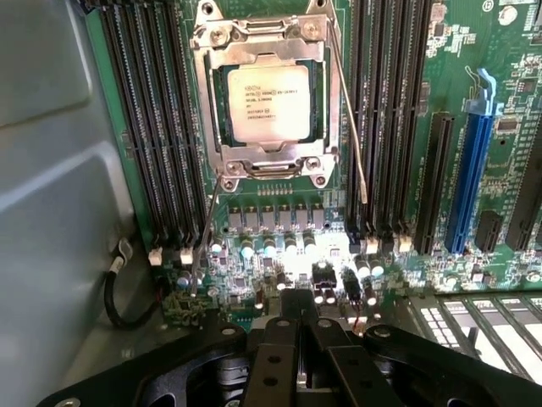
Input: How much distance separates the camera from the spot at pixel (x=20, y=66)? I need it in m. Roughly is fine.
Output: 0.13 metres
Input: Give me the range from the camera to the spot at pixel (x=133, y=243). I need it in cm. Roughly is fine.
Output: 22 centimetres
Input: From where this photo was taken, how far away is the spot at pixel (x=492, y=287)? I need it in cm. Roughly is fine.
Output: 24 centimetres
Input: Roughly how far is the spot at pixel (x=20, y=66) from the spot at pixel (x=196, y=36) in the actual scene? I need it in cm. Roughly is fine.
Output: 8 centimetres
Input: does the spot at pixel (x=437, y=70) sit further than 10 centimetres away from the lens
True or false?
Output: True
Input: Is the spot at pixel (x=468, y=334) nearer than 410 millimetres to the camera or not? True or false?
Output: True
